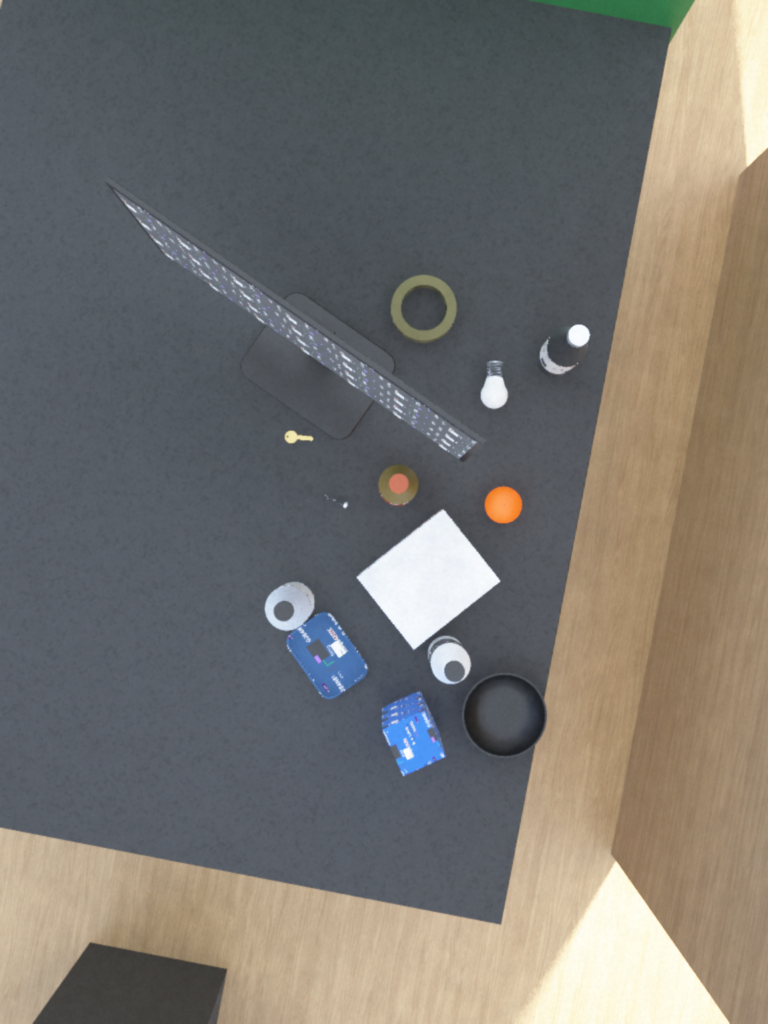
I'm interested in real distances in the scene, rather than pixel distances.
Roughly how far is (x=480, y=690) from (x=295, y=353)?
24.99 inches

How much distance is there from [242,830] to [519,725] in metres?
0.490

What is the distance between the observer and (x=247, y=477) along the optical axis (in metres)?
1.846

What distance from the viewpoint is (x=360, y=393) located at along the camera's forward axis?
72.37 inches

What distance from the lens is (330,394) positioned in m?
1.838

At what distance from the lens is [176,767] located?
1839 mm

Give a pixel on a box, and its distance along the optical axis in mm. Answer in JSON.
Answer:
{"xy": [412, 733], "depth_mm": 1640}

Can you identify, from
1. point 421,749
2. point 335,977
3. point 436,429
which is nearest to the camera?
point 436,429

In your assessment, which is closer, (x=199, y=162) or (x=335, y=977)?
(x=199, y=162)

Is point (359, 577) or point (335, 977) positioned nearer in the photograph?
point (359, 577)

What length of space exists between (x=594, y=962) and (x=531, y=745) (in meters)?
0.946

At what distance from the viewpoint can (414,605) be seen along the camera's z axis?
175.4 cm

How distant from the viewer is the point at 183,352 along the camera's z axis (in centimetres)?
184.9

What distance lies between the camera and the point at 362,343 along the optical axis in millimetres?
1839

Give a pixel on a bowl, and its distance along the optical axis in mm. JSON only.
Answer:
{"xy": [504, 715], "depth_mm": 1836}

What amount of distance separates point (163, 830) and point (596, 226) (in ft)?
4.051

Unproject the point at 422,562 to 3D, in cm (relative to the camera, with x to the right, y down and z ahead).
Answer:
(6.1, 8.0, 175.5)

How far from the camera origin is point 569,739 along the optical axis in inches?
97.77

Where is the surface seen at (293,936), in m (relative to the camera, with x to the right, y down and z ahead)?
(-0.202, 0.947, 2.477)
